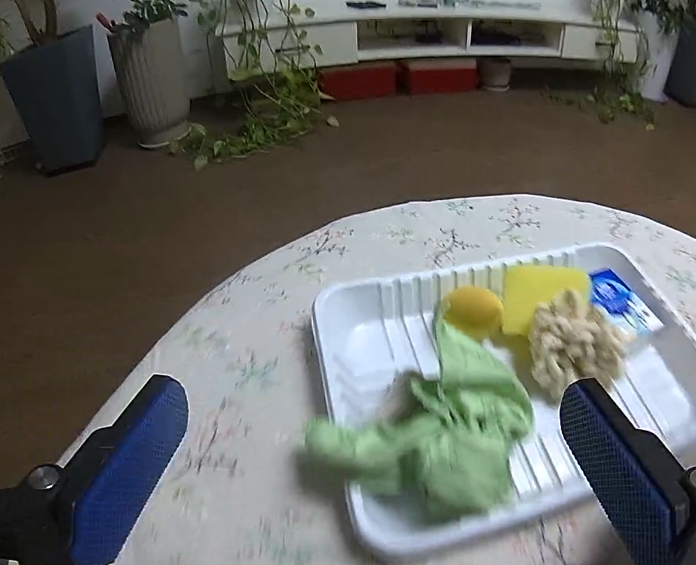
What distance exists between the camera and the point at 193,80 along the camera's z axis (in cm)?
164.6

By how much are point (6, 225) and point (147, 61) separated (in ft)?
2.597

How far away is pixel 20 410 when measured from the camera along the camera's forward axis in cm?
79.7

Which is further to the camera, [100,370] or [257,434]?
[100,370]

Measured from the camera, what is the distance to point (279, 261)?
1.289 feet

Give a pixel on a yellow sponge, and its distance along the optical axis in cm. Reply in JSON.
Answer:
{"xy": [541, 294], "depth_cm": 30.7}

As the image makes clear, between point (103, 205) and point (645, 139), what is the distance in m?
2.148

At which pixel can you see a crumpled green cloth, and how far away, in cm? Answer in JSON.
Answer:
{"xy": [442, 445], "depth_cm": 20.3}

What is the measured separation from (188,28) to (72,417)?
1.454m

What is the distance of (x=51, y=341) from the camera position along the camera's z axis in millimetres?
939

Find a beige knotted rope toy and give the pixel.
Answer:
(574, 346)

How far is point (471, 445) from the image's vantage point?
202 millimetres

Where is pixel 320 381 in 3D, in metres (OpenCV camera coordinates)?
(-0.019, 0.067, 0.300)

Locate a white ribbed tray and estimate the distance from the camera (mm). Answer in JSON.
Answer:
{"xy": [367, 357], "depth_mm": 315}

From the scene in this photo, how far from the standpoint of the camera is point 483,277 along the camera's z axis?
0.342 metres

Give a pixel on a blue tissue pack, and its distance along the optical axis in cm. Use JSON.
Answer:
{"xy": [622, 302], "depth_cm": 30.1}

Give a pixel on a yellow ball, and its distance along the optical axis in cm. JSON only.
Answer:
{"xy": [475, 309], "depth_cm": 29.8}

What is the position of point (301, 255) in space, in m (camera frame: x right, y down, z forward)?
(-0.041, -0.024, 0.398)

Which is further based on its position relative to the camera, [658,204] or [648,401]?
[658,204]

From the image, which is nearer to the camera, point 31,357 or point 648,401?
point 648,401

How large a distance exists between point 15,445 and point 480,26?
2262 mm

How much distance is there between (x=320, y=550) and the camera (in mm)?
216

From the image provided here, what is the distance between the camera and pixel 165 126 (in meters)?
1.545
